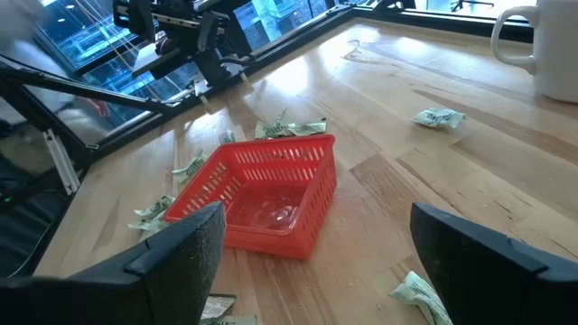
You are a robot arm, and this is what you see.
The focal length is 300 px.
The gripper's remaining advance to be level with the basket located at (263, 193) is 21.8 cm.
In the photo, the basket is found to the left of the gripper.
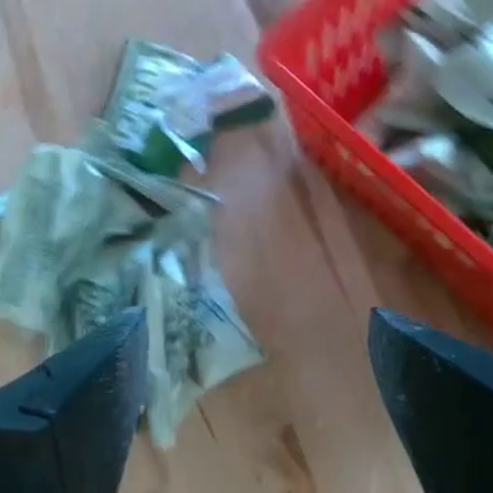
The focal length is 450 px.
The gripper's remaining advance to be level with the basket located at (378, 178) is 2.1 cm.
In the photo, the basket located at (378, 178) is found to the right of the gripper.
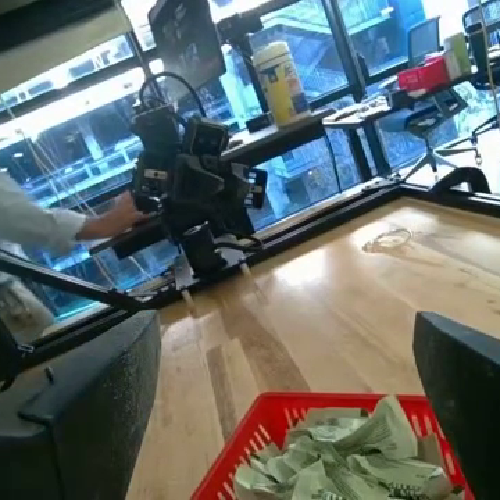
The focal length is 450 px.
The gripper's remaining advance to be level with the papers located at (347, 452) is 10.6 cm.
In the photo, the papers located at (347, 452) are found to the right of the gripper.
